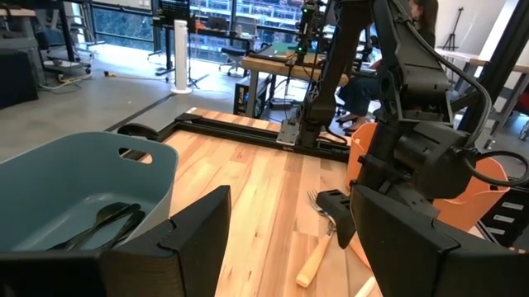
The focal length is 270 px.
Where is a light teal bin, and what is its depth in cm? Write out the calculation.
Position in the image: (72, 176)
Edge pixels: (80, 134), (91, 225)
Apparent span = √((91 − 80)² + (225 − 134)²) = 92 px
True span ≈ 14.2 cm
Depth = focal length × true span ÷ apparent span = 270 × 14.2 ÷ 92 = 41.7 cm
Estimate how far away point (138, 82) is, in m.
3.63
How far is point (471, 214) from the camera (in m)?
0.46
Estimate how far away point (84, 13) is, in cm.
432.3
